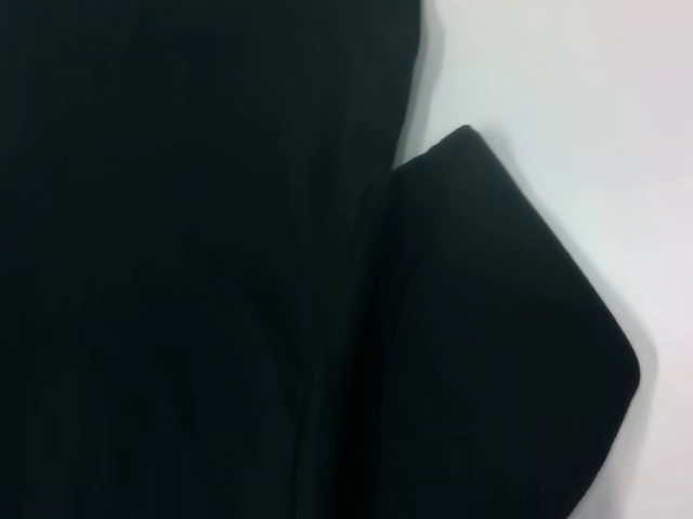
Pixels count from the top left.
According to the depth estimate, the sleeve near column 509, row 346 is 0.213 m from the camera.
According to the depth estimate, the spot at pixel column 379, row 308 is 0.235 m from the camera.
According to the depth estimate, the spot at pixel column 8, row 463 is 0.265 m from the camera.
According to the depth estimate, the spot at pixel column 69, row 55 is 0.358 m from the camera.
